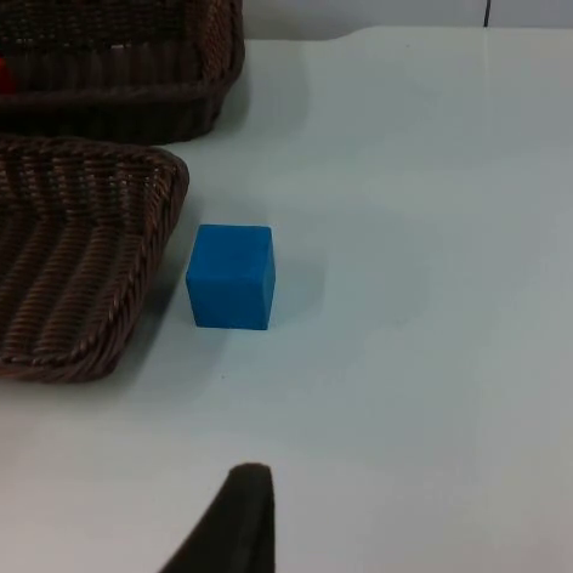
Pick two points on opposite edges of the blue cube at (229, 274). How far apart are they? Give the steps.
True span ≈ 6.8 cm
Opposite edges: (228, 327), (231, 225)
Span in pixels = √((231 - 228)² + (327 - 225)²) = 102 px
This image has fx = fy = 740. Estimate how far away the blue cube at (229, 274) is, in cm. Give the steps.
Distance = focal length · true span / span in pixels = 740 · 6.8 / 102 = 49.3 cm
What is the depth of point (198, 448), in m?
0.441
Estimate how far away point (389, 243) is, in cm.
54.1
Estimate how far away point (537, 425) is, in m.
0.440
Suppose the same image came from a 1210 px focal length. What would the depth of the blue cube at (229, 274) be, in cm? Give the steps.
Distance = focal length · true span / span in pixels = 1210 · 6.8 / 102 = 80.7 cm
